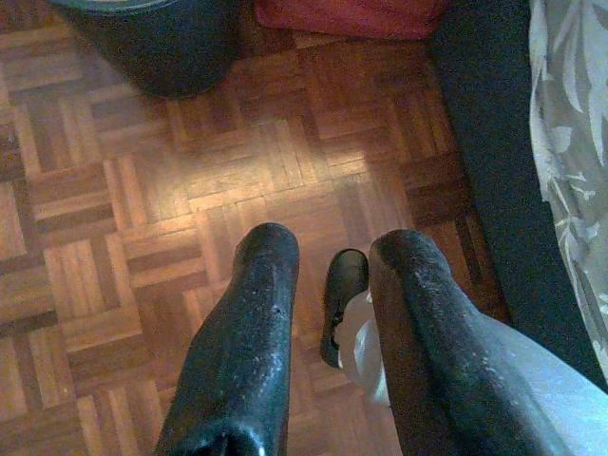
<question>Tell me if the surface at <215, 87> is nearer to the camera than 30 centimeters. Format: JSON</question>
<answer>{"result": false}</answer>
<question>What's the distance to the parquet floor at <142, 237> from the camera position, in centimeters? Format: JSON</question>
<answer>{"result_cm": 64.8}</answer>
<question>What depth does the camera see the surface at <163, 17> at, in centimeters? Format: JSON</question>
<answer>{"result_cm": 39.7}</answer>
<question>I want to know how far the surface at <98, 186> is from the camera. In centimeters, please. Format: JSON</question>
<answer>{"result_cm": 65.5}</answer>
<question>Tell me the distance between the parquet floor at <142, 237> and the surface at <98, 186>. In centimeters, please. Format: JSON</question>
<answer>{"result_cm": 11.9}</answer>
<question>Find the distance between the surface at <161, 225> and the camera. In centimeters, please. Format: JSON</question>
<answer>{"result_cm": 65.0}</answer>
